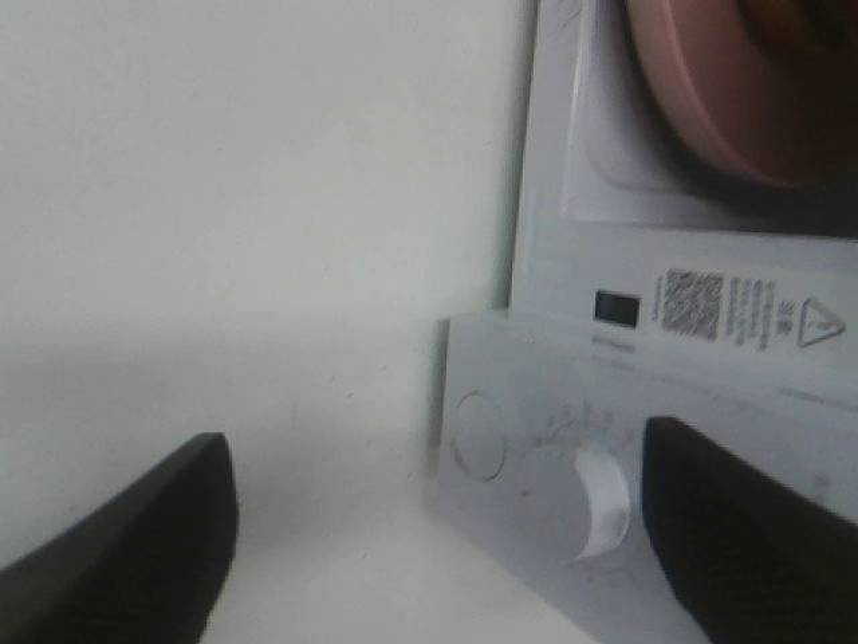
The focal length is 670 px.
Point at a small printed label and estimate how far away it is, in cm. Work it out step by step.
Position in the image: (752, 309)
Edge pixels: (652, 298), (843, 319)
Size in the image = √((843 - 652)² + (319 - 298)²) = 192 px
Physical size ≈ 5.5 cm
Distance = focal length · physical size / size in the image = 670 · 5.5 / 192 = 19.2 cm
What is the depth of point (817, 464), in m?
0.172
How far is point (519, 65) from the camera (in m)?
0.315
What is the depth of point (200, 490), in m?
0.104
